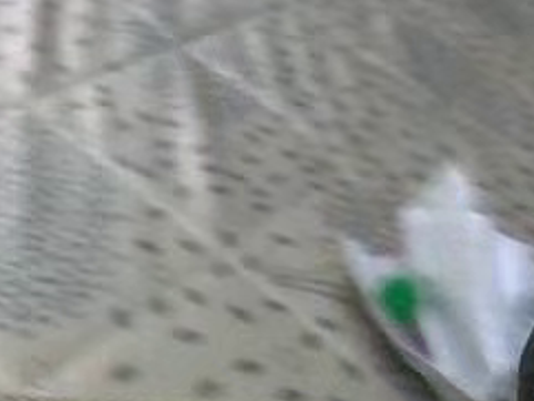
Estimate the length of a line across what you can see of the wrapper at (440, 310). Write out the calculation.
True size ≈ 5.8 cm
Endpoints: (395, 353), (516, 239)
Size in pixels = √((516 - 395)² + (353 - 239)²) = 166 px
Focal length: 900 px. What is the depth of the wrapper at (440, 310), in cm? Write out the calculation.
Depth = focal length × true size / size in pixels = 900 × 5.8 / 166 = 31.4 cm
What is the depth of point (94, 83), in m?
0.384
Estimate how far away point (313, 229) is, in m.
0.364
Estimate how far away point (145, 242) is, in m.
0.327
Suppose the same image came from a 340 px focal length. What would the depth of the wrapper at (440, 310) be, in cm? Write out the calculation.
Depth = focal length × true size / size in pixels = 340 × 5.8 / 166 = 11.9 cm
